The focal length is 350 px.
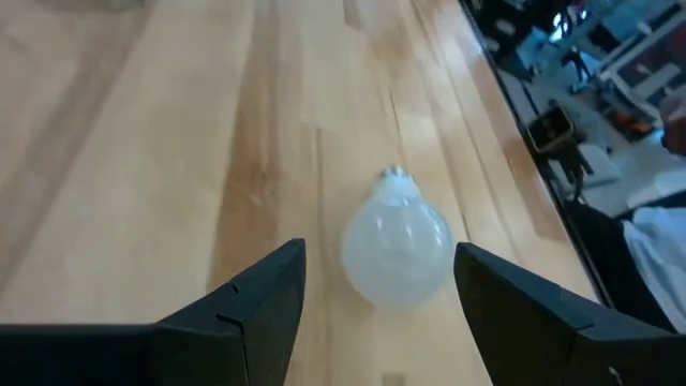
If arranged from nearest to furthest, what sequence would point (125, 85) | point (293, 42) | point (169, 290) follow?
point (169, 290), point (125, 85), point (293, 42)

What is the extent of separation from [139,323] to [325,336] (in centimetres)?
8.4

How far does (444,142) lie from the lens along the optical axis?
337 millimetres

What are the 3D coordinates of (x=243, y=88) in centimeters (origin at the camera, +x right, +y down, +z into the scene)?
(-7.2, -7.7, 24.6)

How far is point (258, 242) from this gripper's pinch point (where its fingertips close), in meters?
0.096

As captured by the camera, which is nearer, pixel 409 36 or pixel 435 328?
pixel 435 328

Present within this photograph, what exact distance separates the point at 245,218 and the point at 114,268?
6.5cm

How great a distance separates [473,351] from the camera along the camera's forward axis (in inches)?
8.40

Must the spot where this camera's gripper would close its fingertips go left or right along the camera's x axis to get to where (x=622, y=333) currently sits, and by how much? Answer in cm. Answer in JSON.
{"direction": "right", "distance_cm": 3.4}

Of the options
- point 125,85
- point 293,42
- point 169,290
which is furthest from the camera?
point 293,42

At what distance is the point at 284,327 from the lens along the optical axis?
0.083 m

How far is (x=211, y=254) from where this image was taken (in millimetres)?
171

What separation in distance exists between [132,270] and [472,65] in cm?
47.3

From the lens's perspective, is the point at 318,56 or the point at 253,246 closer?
the point at 253,246

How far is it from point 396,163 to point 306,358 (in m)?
0.168

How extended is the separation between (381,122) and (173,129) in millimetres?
169

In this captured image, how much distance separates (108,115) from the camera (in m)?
0.186

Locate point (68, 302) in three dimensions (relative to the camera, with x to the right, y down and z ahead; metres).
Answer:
(-0.108, 0.041, 0.133)

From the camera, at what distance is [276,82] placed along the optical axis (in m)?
0.266

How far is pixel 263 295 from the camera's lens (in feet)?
0.226

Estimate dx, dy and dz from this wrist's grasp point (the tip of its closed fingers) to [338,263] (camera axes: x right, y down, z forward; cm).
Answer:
(-1.5, 2.0, 9.4)

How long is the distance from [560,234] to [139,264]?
1.188 feet

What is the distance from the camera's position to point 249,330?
2.43 inches

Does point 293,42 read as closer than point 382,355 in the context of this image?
No

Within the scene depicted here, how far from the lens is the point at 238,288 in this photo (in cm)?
7.1

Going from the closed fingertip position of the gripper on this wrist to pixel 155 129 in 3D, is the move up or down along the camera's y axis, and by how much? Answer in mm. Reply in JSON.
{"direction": "up", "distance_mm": 57}

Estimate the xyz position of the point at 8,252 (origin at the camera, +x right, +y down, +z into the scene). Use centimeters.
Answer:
(-13.1, 2.2, 13.3)
